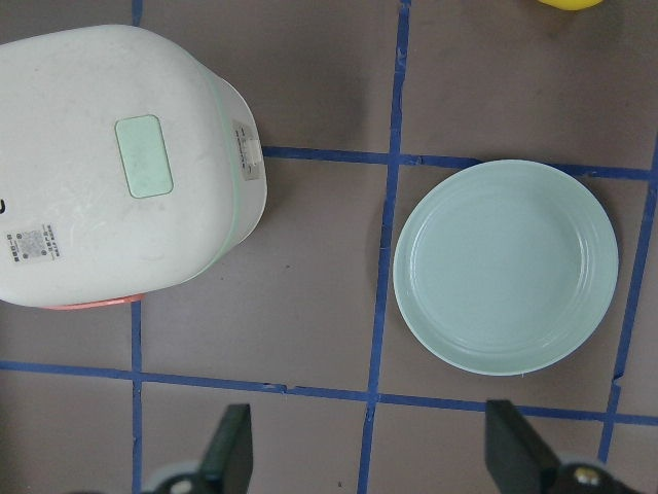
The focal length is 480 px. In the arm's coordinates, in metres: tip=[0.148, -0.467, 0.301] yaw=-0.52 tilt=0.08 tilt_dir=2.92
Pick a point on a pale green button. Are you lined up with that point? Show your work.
Pale green button: at (140, 139)
Spot straight below the gripper: (367, 269)
Gap right in the image ≈ -0.128 m
Gap up in the image ≈ 0.109 m
Image right, in the arm's axes = (cos(yaw), sin(yaw)) = (cos(-0.52), sin(-0.52)) = (0.868, -0.497)
Image up, in the arm's axes = (-sin(yaw), cos(yaw)) = (0.497, 0.868)
Move = gap right · image right + gap up · image up = -0.128 · (0.868, -0.497) + 0.109 · (0.497, 0.868) = (-0.057, 0.158) m
Goal = tip + move = (0.148, -0.467) + (-0.057, 0.158) = (0.091, -0.309) m
Distance to move = √((-0.057)² + 0.158²) = 0.168 m
Lined up (within 0.02 m)? 0.168 ≥ 0.02, so no
